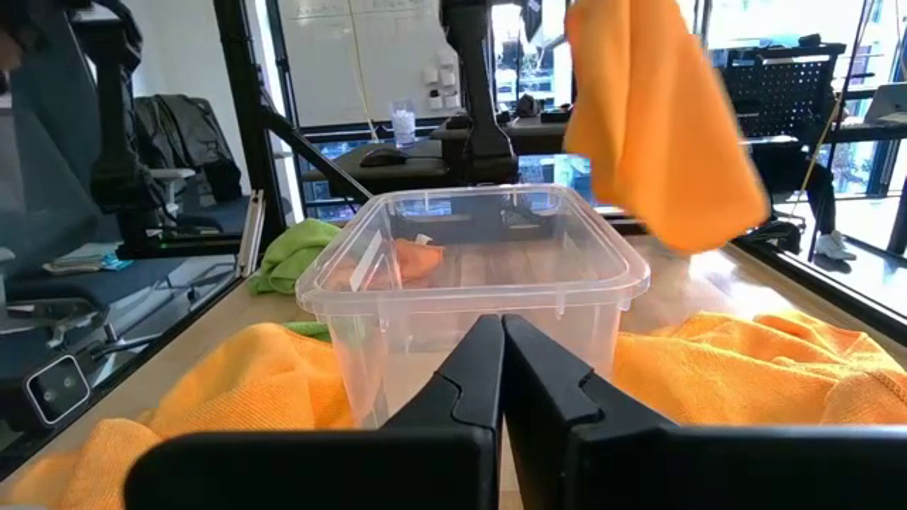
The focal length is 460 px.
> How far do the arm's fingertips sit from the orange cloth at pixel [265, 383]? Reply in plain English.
Measured at the fingertips, my distance to the orange cloth at pixel [265, 383] is 23.5 cm.
